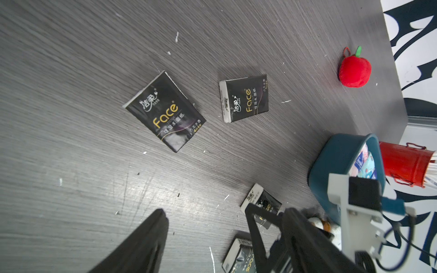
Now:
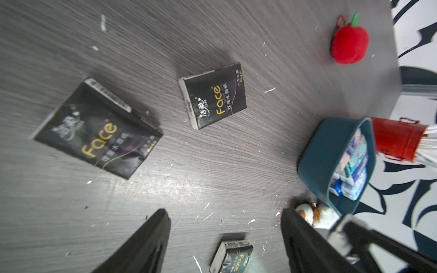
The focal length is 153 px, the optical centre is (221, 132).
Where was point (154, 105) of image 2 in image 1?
[199, 99]
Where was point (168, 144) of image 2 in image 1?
[204, 133]
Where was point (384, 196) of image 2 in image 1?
[397, 227]
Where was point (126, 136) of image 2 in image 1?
[182, 116]
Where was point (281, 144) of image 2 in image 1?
[294, 152]
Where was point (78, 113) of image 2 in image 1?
[157, 93]
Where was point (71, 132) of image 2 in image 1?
[150, 106]
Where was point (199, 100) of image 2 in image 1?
[235, 98]
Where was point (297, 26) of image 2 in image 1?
[310, 53]
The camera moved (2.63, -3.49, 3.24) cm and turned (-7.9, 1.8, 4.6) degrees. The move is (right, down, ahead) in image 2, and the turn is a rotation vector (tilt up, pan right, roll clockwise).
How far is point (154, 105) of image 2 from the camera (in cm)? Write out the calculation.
Match in image 1: (199, 99)
Lens distortion: small
With the camera's turn undone = (199, 99) rotated by (7.9, -1.8, -4.6) degrees = (190, 78)
Parallax in x = 190 - 154 = 36 px
Pixels from centre = 190 - 221 = -31 px
Depth = (focal length * move right - pixels from centre * move ahead) / parallax = (153 * 2.63 - (-31) * 3.24) / 36 = (402.39 - (-100.44)) / 36 = 502.83 / 36 = 14.0 cm
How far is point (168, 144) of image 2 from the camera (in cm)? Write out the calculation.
Match in image 1: (204, 133)
Lens distortion: small
With the camera's turn undone = (204, 133) rotated by (7.9, -1.8, -4.6) degrees = (198, 113)
Parallax in y = 113 - 144 = -31 px
Pixels from centre = 113 - 132 = -19 px
Depth = (focal length * move down - pixels from centre * move ahead) / parallax = (153 * (-3.49) - (-19) * 3.24) / (-31) = (-533.97 - (-61.56)) / (-31) = -472.41 / (-31) = 15.2 cm
